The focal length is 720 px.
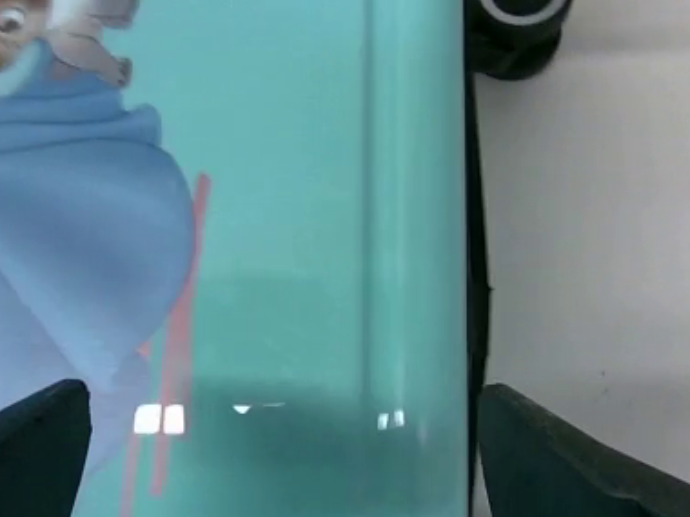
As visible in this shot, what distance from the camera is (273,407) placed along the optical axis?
181 millimetres

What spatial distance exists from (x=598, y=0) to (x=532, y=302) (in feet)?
0.62

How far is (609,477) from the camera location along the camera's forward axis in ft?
0.30

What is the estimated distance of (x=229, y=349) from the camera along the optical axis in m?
0.18

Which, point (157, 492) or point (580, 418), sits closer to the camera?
point (157, 492)

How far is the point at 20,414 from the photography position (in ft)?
0.38

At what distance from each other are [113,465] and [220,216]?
72 millimetres

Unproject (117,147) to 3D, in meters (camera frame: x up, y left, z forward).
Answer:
(0.031, 0.064, 0.198)

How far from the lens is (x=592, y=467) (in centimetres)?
9.8

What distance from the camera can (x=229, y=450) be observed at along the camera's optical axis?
0.18m

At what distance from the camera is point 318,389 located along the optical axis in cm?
18.1

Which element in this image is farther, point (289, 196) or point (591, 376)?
point (591, 376)

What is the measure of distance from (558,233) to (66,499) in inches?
13.30

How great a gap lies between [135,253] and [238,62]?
0.196 ft

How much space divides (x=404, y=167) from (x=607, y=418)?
26.2 centimetres

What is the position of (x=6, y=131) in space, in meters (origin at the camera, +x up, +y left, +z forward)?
(0.036, 0.098, 0.203)

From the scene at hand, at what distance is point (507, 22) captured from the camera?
39.2cm

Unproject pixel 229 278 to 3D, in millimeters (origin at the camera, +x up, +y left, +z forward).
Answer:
(-6, 31, 188)

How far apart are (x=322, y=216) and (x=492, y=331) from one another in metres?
0.24

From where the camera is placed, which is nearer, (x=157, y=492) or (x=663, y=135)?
(x=157, y=492)

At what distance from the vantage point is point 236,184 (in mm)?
193
